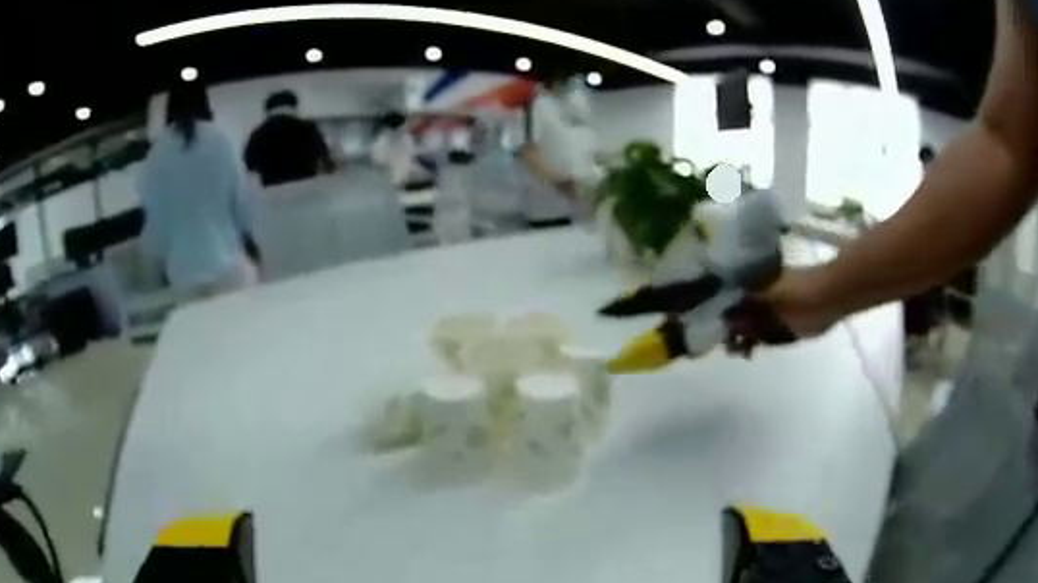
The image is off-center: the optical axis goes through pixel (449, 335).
Question: With the camera at the origin and axes x right, y down, z forward, what are the coordinates of the cup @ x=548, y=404 in inches?
Answer: [2.1, 1.9, 11.5]

Question: Estimate the offset from the camera to the plant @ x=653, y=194 in inches, expressed along x right, y down, z forward.
Answer: [14.6, -11.8, 29.8]

